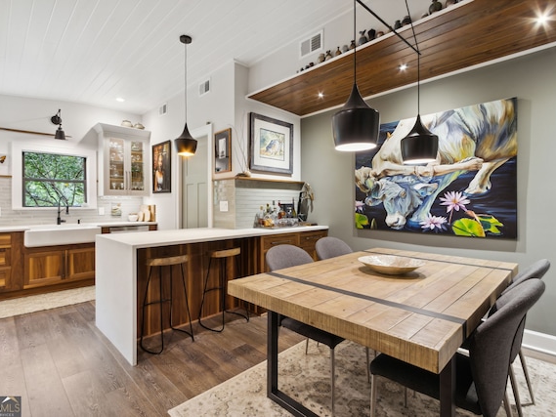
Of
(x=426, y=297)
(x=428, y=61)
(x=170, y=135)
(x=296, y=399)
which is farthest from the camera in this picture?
(x=170, y=135)

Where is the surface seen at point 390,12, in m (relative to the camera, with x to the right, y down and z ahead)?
(0.95, -1.66, 2.46)

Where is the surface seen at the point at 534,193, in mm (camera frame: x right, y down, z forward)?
(2196, -125, 2524)

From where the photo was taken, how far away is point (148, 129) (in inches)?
207

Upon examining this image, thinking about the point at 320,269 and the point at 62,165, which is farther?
the point at 62,165

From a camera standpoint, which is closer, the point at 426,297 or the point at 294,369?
the point at 426,297

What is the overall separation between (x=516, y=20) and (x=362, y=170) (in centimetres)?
183

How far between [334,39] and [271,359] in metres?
2.87

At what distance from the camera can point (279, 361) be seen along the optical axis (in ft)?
7.47

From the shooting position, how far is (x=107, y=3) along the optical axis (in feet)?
7.99

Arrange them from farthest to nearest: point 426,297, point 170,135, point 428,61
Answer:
1. point 170,135
2. point 428,61
3. point 426,297

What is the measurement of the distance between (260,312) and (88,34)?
341cm

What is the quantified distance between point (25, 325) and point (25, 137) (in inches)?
118

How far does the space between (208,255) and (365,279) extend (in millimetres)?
1854

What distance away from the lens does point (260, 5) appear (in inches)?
99.7

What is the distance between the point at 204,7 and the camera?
252cm

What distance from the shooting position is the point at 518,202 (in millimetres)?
2595

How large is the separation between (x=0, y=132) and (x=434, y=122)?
580cm

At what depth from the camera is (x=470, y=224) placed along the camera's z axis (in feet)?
9.22

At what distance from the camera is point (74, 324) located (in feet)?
9.57

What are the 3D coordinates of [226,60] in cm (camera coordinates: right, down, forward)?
(-64, -182, 352)

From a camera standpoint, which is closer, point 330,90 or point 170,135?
point 330,90

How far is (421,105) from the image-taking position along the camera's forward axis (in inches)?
124
